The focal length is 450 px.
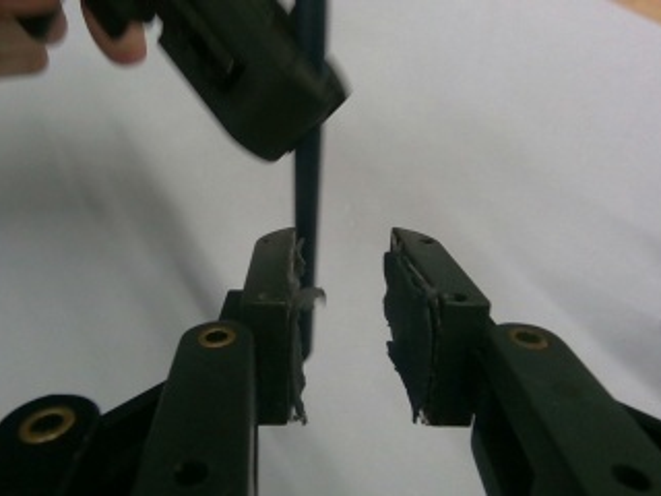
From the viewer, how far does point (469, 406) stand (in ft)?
0.258

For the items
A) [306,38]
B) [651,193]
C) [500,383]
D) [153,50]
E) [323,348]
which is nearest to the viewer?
[500,383]

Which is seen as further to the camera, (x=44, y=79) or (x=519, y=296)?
(x=44, y=79)

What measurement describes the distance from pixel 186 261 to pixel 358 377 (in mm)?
97

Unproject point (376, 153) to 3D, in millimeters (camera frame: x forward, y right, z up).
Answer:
(259, 26, 54)

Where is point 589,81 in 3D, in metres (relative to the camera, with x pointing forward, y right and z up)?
(0.306, 0.171, 0.110)

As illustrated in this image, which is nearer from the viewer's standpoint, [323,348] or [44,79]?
[323,348]

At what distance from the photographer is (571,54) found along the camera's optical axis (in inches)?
12.68

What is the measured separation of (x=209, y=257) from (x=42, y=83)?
0.187 meters

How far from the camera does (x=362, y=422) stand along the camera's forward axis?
0.176 metres

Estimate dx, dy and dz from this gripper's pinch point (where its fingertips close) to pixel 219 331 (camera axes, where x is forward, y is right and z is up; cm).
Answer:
(-4.4, -1.9, -0.7)

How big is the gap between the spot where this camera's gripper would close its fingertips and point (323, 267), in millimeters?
102

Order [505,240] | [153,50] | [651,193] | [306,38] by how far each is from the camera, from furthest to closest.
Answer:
[153,50] → [651,193] → [505,240] → [306,38]

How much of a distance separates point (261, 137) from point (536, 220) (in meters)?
0.179

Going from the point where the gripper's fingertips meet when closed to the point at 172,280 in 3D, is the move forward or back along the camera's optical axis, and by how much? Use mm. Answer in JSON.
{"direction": "forward", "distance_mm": 94}

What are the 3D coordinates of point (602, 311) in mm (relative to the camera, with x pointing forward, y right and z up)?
(209, 122, -28)

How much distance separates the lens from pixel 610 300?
21.2 centimetres

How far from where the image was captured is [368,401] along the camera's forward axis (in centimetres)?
18.0

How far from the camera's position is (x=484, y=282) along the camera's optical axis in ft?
0.702

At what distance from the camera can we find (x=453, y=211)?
0.779 ft

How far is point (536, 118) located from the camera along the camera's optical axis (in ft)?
0.927

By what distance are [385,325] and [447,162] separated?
109 millimetres

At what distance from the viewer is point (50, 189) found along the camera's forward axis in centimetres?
23.4

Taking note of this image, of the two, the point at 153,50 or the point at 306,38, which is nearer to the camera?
the point at 306,38

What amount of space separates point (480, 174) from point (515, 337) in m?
0.195

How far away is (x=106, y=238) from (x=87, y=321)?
4.5cm

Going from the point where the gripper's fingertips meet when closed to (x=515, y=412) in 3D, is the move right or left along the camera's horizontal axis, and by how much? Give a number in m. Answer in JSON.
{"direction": "right", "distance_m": 0.023}
